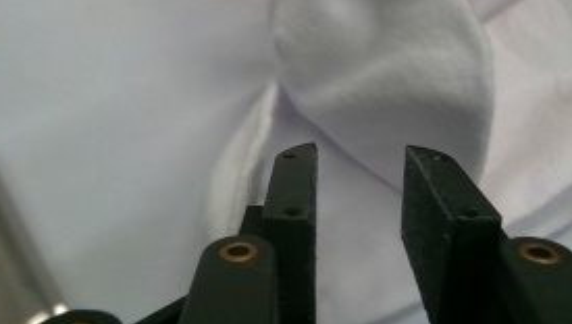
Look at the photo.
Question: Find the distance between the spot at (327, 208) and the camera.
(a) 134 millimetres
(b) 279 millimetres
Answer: (a) 134 millimetres

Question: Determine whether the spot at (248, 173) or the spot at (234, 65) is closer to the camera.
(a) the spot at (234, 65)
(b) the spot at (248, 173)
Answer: (b) the spot at (248, 173)

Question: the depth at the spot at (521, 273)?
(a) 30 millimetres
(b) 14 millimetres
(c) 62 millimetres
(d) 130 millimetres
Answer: (c) 62 millimetres

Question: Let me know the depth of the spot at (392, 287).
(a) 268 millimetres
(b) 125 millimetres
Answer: (b) 125 millimetres

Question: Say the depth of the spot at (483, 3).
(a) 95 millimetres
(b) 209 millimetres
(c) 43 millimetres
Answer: (b) 209 millimetres

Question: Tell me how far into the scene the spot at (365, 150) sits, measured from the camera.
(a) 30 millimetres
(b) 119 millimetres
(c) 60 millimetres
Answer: (b) 119 millimetres

